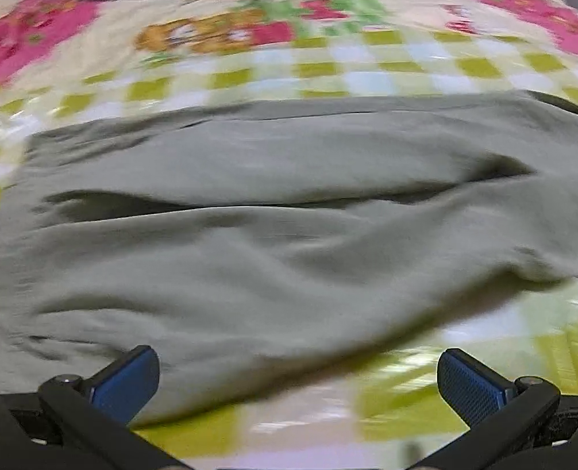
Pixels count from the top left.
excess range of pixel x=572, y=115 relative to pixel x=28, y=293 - 139 millimetres
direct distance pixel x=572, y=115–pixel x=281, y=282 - 372 millimetres
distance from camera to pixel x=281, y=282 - 255 millimetres
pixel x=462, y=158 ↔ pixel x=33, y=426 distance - 335 millimetres
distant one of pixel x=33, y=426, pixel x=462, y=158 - pixel x=462, y=158
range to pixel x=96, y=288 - 243 millimetres
